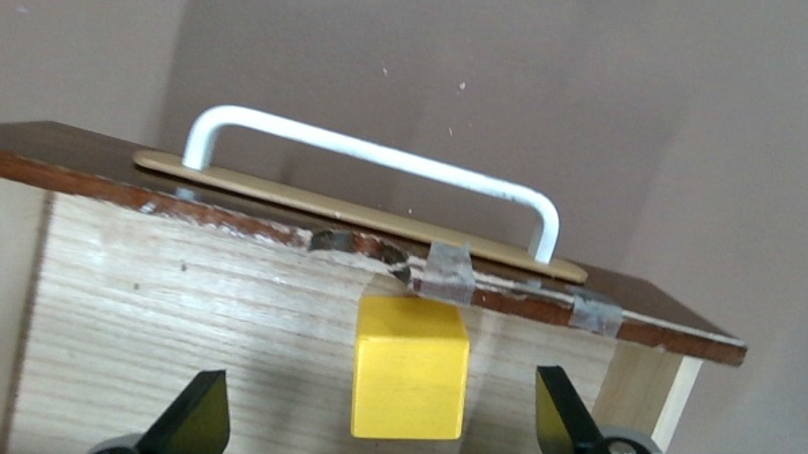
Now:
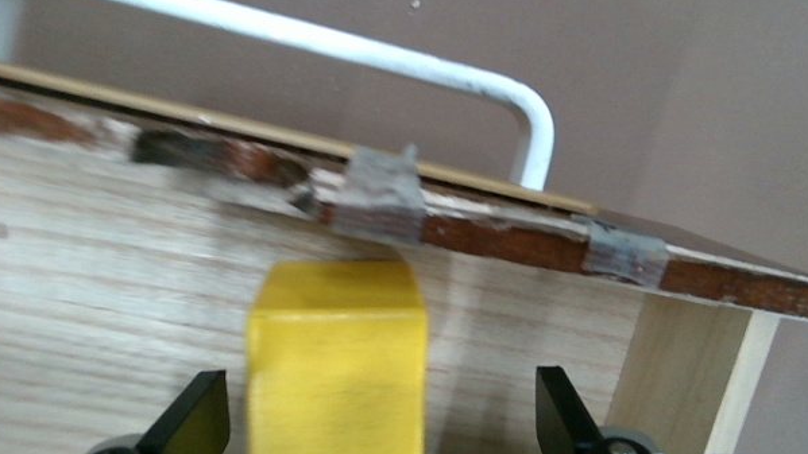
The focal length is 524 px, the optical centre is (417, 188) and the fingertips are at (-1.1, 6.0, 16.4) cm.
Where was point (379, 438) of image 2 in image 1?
[434, 419]
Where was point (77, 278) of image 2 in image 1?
[229, 299]
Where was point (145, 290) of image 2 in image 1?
[273, 310]
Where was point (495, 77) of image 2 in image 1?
[522, 189]
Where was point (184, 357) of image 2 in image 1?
[295, 356]
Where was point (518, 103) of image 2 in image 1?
[536, 207]
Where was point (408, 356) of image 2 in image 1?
[456, 368]
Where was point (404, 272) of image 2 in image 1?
[451, 309]
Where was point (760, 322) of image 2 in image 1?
[690, 359]
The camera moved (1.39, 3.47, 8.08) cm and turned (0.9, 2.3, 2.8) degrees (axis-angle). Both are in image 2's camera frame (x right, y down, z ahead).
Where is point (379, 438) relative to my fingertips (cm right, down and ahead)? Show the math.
Match in image 1: (434, 419)
Lens distortion: small
Corrected for the turn = (434, 419) rotated by (-0.9, -2.3, -2.8) degrees = (425, 428)
Parallax in x = 425 - 379 = 46 px
Pixels from centre = 425 - 417 = 8 px
Depth = (focal length × move right - pixels from centre × move ahead) / parallax = (524 × 1.39 - 8 × 8.08) / 46 = (728.36 - 64.64) / 46 = 663.72 / 46 = 14.4 cm
Right of the camera = (x - centre x) × depth / focal length = (379 - 417) × 14.4 / 524 = -1.0 cm
Down from the camera = (y - centre y) × depth / focal length = (438 - 188) × 14.4 / 524 = 6.9 cm
From the fingertips = (right, down, depth) - fingertips = (-1.0, 6.9, 14.4) - (-1.1, 6.0, 16.4) = (0.1, 0.9, -2.0) cm
Would the fingertips close on that exact spot? yes
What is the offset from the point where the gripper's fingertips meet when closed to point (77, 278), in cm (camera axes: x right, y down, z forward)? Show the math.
Match in image 1: (229, 299)
Lens distortion: small
Corrected for the turn = (229, 299) rotated by (-0.9, -2.3, -2.8) degrees = (210, 319)
Parallax in x = 210 - 77 = 133 px
Pixels from centre = 210 - 417 = -207 px
Depth = (focal length × move right - pixels from centre × move ahead) / parallax = (524 × 1.39 - (-207) × 8.08) / 133 = (728.36 - (-1672.56)) / 133 = 2400.92 / 133 = 18.1 cm
Right of the camera = (x - centre x) × depth / focal length = (77 - 417) × 18.1 / 524 = -11.7 cm
Down from the camera = (y - centre y) × depth / focal length = (278 - 188) × 18.1 / 524 = 3.1 cm
From the fingertips = (right, down, depth) - fingertips = (-11.7, 3.1, 18.1) - (-1.1, 6.0, 16.4) = (-10.6, -2.9, 1.7) cm
Would the fingertips close on that exact spot? no
